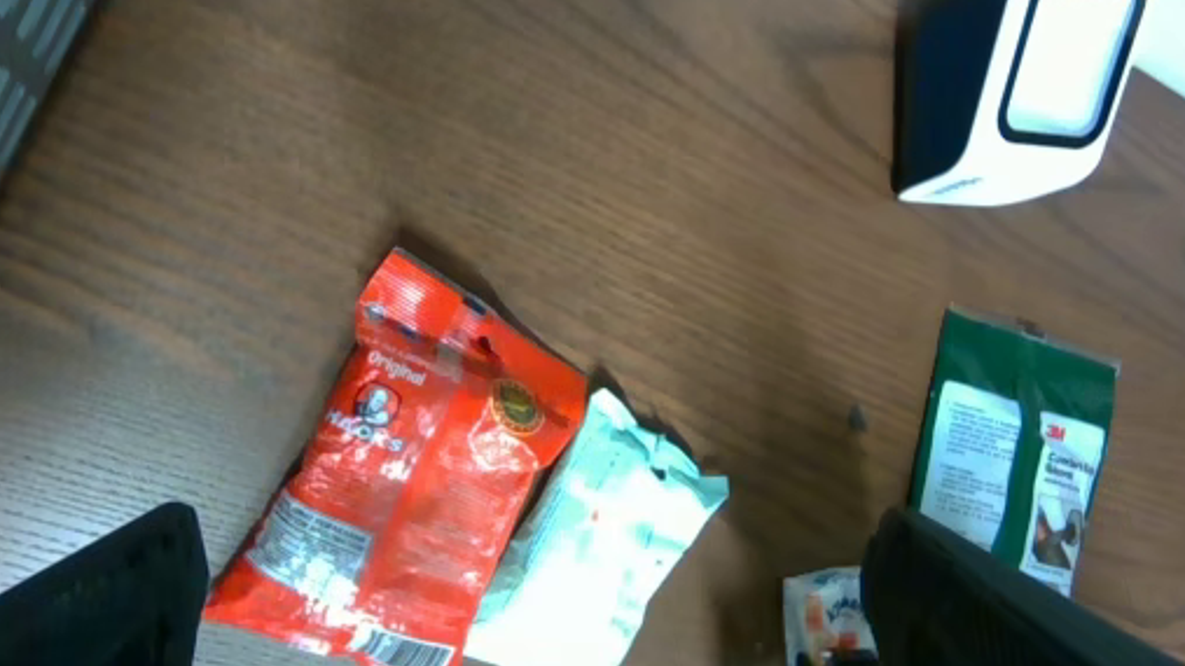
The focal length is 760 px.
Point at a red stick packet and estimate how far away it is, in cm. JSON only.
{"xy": [361, 573], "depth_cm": 29.7}
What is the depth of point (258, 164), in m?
0.320
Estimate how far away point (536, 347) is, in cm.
34.6
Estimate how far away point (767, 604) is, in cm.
39.4
